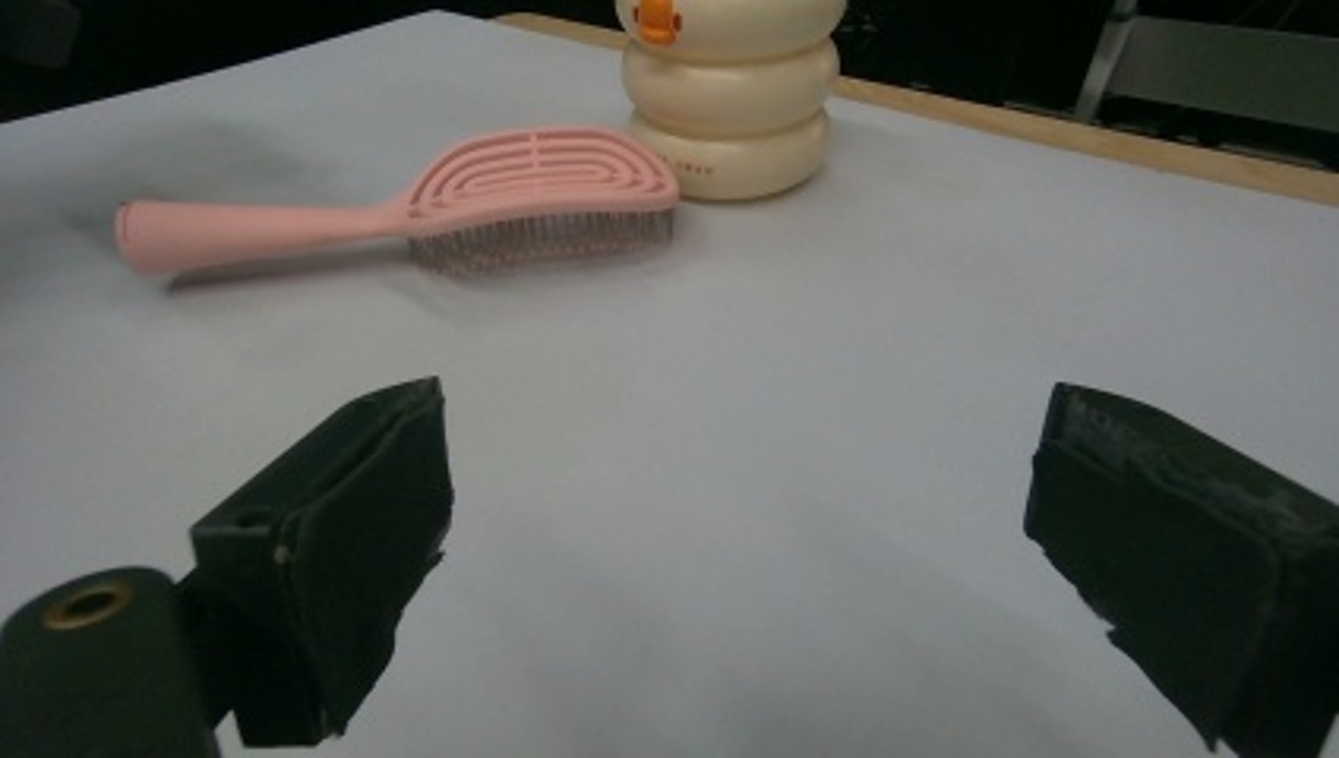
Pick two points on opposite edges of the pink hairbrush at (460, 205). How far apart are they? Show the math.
True size: about 21.8 cm
Edges: (121, 251), (672, 177)
Size in the image = sqrt((672 - 121)^2 + (251 - 177)^2) = 556 px
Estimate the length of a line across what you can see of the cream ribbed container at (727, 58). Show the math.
True size: about 8.7 cm
Edges: (633, 99), (825, 99)
Size in the image = 825 - 633 = 192 px
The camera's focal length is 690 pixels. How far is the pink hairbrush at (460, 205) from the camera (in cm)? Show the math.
Distance = focal length * true size / size in the image = 690 * 21.8 / 556 = 27.1 cm
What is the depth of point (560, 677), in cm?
16.1
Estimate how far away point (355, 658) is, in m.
0.07
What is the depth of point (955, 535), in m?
0.19
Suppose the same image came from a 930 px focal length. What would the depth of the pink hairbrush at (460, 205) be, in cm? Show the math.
Distance = focal length * true size / size in the image = 930 * 21.8 / 556 = 36.5 cm
